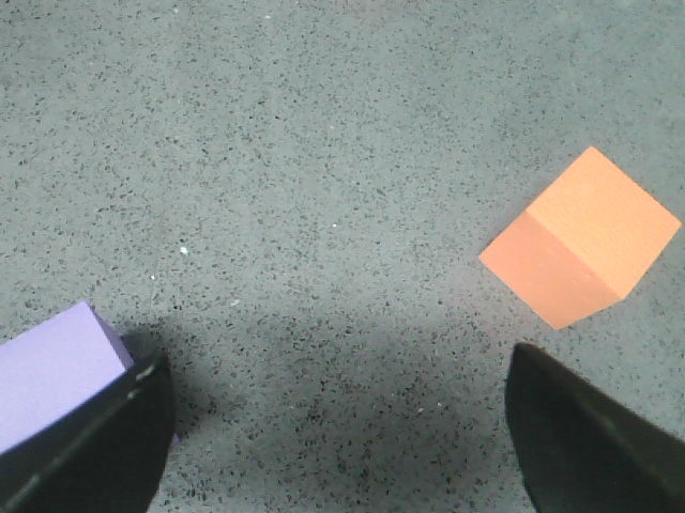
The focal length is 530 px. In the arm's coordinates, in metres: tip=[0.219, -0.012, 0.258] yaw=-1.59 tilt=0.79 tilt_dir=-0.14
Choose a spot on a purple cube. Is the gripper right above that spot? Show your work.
Purple cube: pixel (54, 369)
Spot straight below the gripper: (313, 439)
Offset right in the picture: about -0.098 m
Offset up in the picture: about 0.021 m
Picture right, in the arm's axes = (cos(yaw), sin(yaw)) = (cos(-1.59), sin(-1.59)) = (-0.019, -1.000)
Picture up, in the arm's axes = (-sin(yaw), cos(yaw)) = (1.000, -0.019)
Move = offset right * picture right + offset up * picture up = -0.098 * (-0.019, -1.000) + 0.021 * (1.000, -0.019) = (0.023, 0.098) m
Target = tip + move = (0.219, -0.012) + (0.023, 0.098) = (0.242, 0.086) m
Distance to move = sqrt(0.023^2 + 0.098^2) = 0.101 m
Lined up (within 0.02 m)? 0.101 >= 0.02, so no
